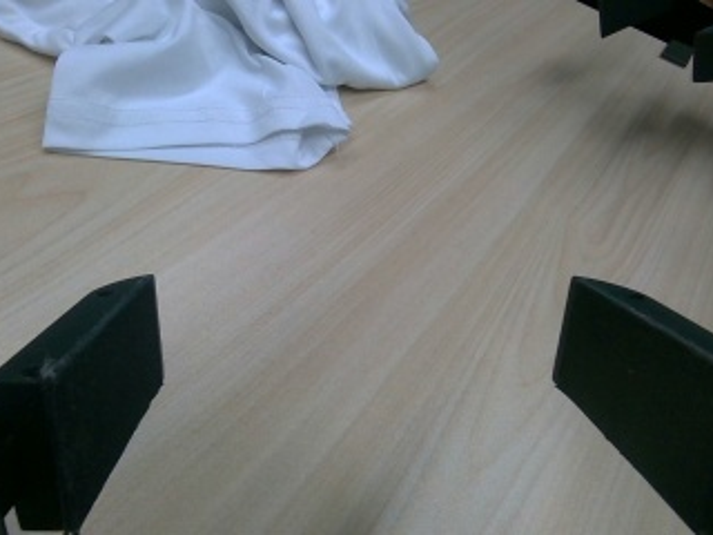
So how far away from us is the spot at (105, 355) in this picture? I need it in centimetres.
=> approximately 7.0 cm
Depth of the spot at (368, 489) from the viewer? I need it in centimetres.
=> approximately 13.9 cm
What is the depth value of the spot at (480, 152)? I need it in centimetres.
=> approximately 26.0 cm
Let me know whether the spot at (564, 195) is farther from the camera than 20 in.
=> no
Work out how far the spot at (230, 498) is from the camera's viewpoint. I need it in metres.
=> approximately 0.128 m
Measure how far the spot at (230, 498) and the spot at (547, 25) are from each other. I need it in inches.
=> approximately 16.2 in
